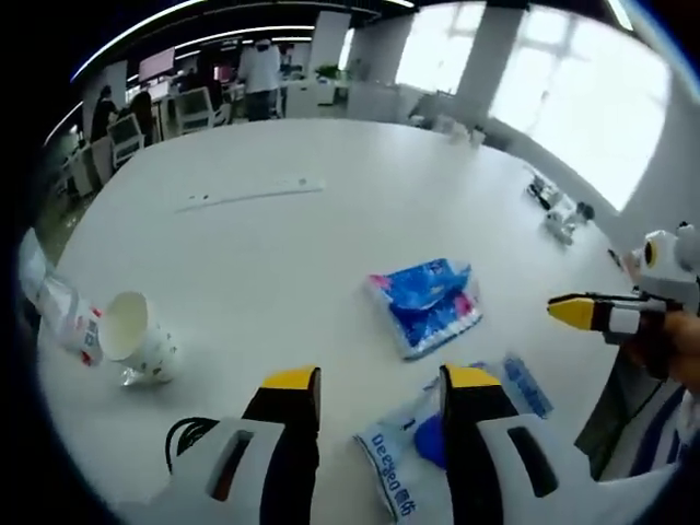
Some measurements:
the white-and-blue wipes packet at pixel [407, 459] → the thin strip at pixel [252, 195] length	44.6 cm.
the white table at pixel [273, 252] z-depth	28.9 cm.
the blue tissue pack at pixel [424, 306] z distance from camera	24.9 cm.
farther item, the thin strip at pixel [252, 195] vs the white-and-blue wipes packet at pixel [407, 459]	The thin strip.
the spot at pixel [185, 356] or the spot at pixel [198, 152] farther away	The spot at pixel [198, 152].
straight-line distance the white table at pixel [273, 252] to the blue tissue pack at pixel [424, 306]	20.3 cm.
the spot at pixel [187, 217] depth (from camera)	29.8 cm.
